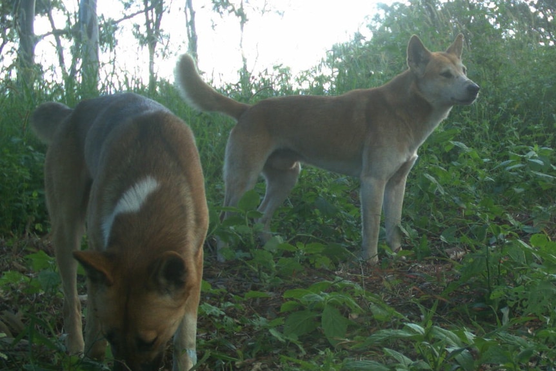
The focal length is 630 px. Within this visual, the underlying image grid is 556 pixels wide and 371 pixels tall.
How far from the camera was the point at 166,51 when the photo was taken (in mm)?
10172

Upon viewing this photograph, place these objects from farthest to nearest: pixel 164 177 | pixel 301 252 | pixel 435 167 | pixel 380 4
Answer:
pixel 380 4 → pixel 435 167 → pixel 301 252 → pixel 164 177

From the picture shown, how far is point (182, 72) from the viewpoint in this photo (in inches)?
237

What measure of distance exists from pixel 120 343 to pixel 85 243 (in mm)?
2867

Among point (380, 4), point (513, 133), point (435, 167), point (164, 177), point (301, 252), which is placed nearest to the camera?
point (164, 177)

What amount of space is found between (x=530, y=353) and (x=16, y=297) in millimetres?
2981

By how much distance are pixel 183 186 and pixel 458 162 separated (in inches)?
168

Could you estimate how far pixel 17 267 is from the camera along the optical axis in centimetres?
460

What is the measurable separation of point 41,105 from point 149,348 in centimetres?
248

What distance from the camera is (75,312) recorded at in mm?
3533

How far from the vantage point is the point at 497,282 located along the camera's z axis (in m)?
3.51

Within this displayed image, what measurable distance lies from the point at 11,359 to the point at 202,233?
3.54 ft

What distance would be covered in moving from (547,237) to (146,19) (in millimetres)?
23837

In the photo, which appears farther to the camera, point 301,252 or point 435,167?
point 435,167

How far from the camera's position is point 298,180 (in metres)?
6.52

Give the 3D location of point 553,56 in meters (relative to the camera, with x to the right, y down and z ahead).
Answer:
(3.81, -1.78, 8.66)

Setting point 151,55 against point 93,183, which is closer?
point 93,183

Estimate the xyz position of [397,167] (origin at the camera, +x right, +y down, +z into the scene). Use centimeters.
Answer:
(109, -16, 570)

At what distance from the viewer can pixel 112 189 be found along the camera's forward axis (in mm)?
2926

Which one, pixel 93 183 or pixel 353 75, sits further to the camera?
pixel 353 75

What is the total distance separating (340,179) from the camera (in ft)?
20.5

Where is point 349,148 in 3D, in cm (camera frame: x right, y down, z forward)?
(68, -35, 593)

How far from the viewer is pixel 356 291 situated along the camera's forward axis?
3385 mm
